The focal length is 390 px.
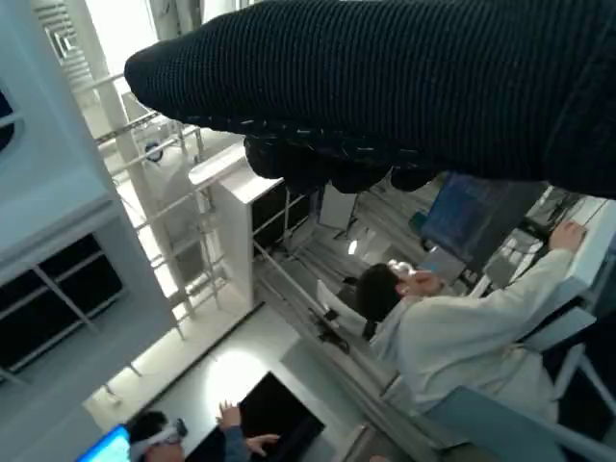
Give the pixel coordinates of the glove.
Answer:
[404, 87]

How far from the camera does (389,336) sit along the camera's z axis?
114.9 centimetres

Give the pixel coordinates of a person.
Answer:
(462,328)
